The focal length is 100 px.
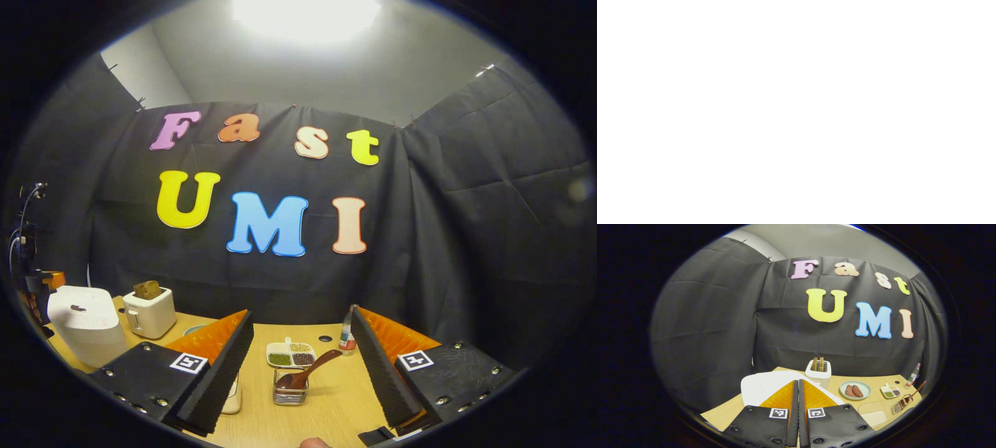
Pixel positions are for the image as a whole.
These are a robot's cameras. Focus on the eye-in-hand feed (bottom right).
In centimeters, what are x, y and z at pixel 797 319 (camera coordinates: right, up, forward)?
(0.9, 18.5, 88.6)

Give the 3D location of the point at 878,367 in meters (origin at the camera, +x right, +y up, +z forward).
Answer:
(0.752, -0.308, 0.637)

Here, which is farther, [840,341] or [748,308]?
[748,308]

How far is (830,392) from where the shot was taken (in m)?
0.52

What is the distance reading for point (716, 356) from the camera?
2.112 feet

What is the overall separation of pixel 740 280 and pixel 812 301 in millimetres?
799

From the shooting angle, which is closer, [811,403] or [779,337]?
[811,403]

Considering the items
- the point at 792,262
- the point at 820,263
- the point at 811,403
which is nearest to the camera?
the point at 811,403

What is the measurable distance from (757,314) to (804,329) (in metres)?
0.59

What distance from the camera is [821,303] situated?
0.81 m

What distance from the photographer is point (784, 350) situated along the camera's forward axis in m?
0.93

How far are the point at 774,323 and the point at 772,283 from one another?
0.59 metres

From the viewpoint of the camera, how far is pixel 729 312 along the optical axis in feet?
2.41

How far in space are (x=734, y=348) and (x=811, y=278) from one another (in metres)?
1.12

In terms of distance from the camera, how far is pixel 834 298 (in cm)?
78.1

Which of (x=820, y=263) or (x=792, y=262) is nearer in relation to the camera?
(x=820, y=263)

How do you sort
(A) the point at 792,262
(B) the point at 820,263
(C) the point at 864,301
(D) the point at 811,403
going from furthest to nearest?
(A) the point at 792,262 > (B) the point at 820,263 > (C) the point at 864,301 > (D) the point at 811,403

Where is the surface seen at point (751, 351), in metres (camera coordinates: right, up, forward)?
(-0.516, -0.181, 1.053)

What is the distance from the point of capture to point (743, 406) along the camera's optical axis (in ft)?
1.08

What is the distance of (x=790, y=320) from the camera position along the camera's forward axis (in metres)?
0.91

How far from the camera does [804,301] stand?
0.87 metres

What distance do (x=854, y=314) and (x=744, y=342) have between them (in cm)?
110.0

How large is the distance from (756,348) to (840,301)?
1020 mm
